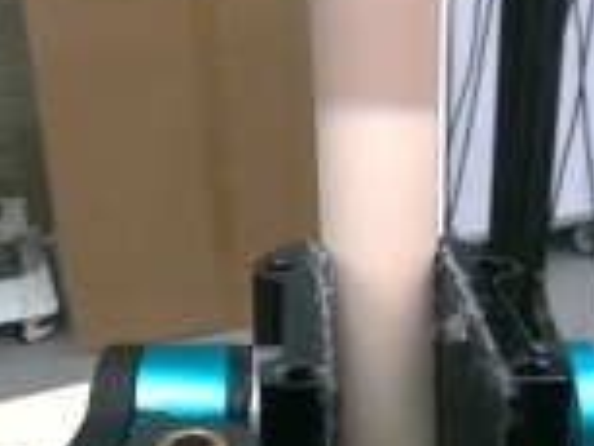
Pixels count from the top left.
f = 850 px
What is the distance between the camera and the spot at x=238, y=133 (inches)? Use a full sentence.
The camera sees the spot at x=238, y=133 at a depth of 79.2in.
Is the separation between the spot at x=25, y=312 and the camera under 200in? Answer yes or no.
Yes
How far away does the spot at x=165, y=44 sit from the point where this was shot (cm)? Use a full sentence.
The distance between the lens and the spot at x=165, y=44 is 189.4cm.
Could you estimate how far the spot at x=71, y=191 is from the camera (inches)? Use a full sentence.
The range from the camera to the spot at x=71, y=191 is 75.6in.
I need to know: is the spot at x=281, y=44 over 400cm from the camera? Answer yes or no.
No
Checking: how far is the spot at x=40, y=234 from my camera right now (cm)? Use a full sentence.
In this image, the depth of the spot at x=40, y=234 is roughly 258.6cm.
